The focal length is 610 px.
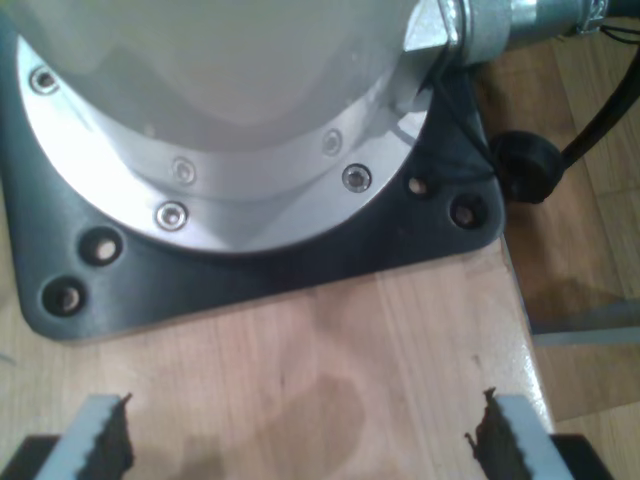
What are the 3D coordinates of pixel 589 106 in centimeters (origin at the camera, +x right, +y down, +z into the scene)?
(45.2, -23.3, 103.7)

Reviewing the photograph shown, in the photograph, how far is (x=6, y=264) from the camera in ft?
0.599

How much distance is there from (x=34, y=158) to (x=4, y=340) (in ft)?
0.178

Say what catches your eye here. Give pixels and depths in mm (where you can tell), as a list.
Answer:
- black mounting plate (301,271): 173 mm
- thick black cable (600,120)

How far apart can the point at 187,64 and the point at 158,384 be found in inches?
5.15

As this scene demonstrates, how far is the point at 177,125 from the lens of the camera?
91mm

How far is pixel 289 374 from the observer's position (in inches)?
7.37

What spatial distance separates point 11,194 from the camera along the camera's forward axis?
0.595 ft

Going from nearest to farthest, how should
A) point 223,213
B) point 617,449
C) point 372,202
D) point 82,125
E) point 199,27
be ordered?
point 199,27 < point 82,125 < point 223,213 < point 372,202 < point 617,449

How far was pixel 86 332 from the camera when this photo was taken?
7.03 inches

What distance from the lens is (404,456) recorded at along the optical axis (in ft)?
0.614

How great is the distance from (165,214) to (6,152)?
0.192 feet

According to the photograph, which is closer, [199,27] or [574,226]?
[199,27]

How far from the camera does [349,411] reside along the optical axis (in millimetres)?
187

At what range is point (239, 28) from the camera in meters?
0.067

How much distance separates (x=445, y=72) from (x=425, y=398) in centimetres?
9.9

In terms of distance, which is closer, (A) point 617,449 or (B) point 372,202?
(B) point 372,202

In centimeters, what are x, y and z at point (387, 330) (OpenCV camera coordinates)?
(2.1, 2.7, 19.2)
